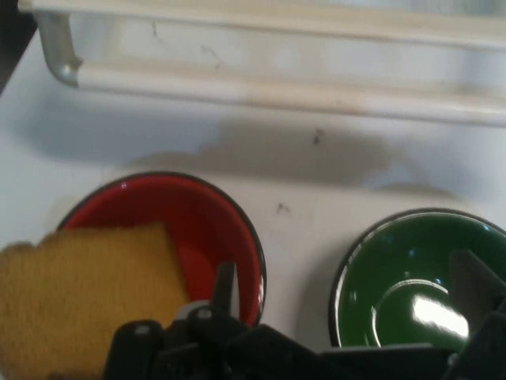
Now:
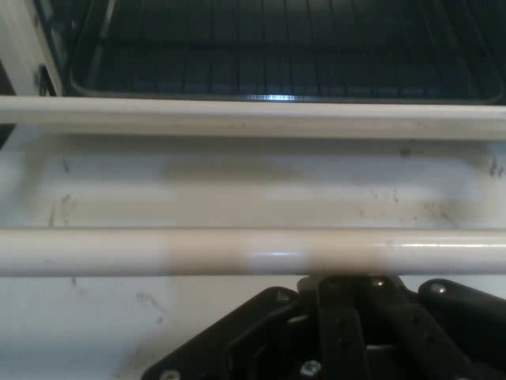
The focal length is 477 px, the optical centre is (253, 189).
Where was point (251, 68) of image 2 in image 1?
out of view
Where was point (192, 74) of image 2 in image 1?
out of view
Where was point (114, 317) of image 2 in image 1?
[184, 63]
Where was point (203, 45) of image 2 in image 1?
out of view
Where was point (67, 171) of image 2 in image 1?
out of view
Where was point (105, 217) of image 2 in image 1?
out of view
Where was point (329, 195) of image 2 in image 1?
out of view
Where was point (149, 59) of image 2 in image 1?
out of view
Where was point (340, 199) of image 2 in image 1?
out of view
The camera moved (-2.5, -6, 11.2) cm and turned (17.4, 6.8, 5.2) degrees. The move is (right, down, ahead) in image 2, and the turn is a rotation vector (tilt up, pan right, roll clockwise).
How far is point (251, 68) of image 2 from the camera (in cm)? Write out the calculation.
Same point in image 1: out of view, so can't triangulate
Estimated depth ≈ 49.3 cm
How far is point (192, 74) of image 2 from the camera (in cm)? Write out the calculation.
Same point in image 1: out of view, so can't triangulate
Estimated depth ≈ 48.3 cm
